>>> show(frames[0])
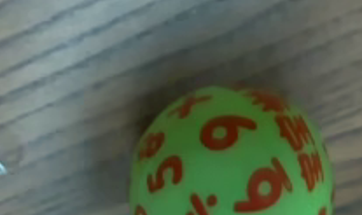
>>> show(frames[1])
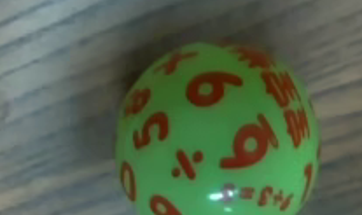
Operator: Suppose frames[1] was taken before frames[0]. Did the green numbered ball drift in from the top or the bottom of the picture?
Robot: the top
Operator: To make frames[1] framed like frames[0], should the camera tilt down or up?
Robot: up
